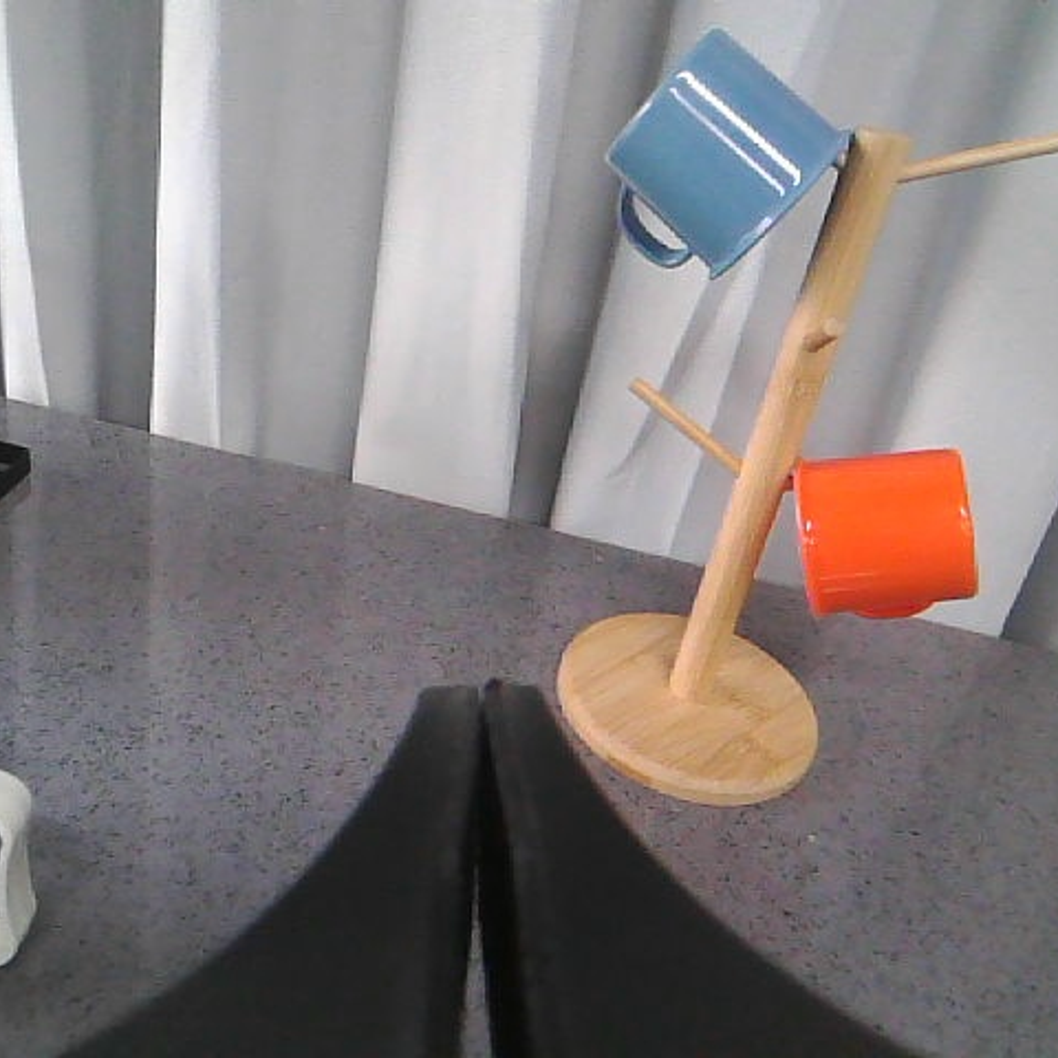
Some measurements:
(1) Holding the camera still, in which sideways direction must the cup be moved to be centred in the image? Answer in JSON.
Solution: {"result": "left"}
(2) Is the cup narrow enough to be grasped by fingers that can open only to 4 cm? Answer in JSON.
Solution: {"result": false}
